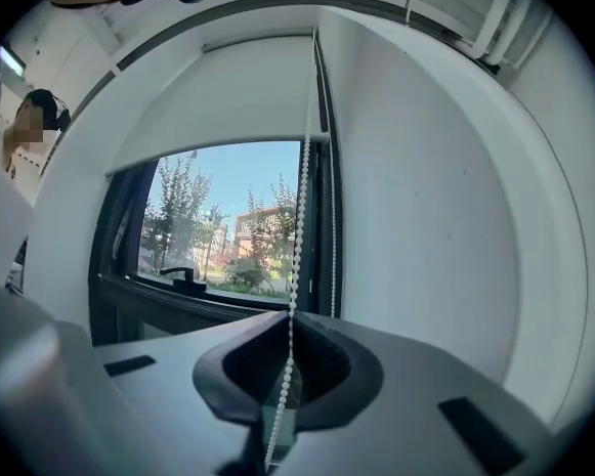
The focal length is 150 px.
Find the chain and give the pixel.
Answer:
(300,224)

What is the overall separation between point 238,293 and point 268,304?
10.3 centimetres

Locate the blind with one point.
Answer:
(221, 97)

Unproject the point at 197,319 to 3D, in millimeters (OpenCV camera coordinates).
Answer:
(-214, 177, 273)

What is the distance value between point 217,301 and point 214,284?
2.35 inches

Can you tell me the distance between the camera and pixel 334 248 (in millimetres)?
252

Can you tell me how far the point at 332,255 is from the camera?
9.90 inches

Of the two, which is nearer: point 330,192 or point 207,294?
point 330,192

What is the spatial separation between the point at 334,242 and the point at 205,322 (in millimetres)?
308

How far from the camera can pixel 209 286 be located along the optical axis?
399 millimetres

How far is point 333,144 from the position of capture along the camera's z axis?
0.30 meters

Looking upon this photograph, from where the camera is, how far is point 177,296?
0.29 m

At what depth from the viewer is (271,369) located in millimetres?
78

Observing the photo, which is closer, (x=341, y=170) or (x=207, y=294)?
(x=341, y=170)

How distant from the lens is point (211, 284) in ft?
1.31

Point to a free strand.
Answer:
(333, 198)

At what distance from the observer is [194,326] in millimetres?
271

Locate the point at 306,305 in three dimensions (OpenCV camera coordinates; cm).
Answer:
(1.7, 12.4, 27.0)

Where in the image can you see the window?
(221, 249)
